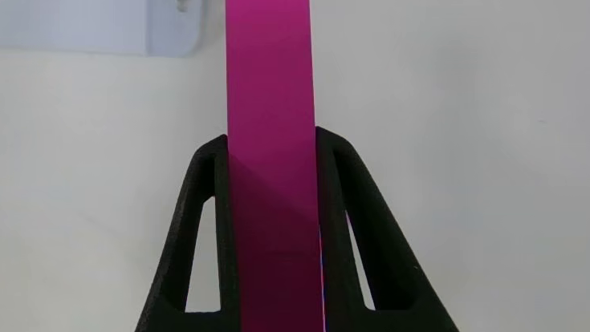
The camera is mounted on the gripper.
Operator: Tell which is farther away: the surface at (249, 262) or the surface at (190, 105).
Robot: The surface at (190, 105)
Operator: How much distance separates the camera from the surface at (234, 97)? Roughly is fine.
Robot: About 0.12 m
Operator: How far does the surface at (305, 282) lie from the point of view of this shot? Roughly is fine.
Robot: About 0.12 m
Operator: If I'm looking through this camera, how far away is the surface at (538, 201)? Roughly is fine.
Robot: About 0.31 m
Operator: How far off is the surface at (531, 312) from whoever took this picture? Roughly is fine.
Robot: About 0.29 m
